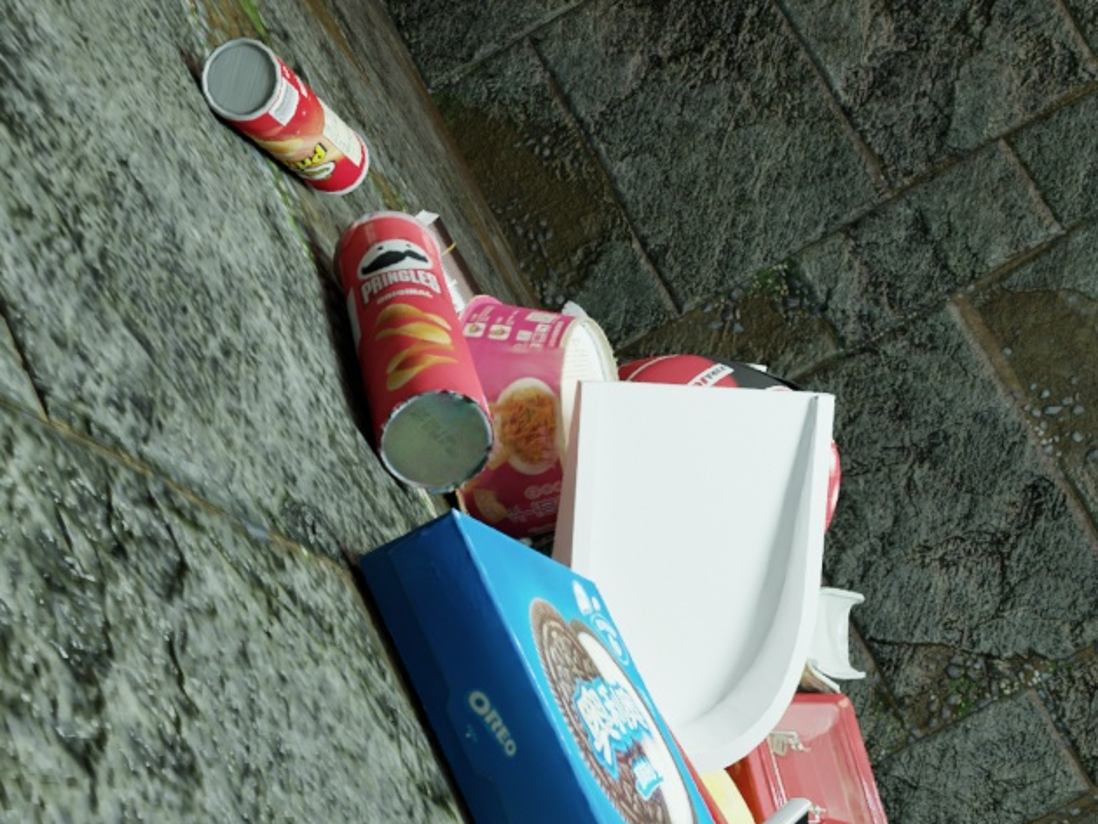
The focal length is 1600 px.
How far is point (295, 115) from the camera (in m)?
1.049
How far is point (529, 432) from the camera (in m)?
1.066
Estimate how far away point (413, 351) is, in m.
0.957
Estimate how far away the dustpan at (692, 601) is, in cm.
106.9
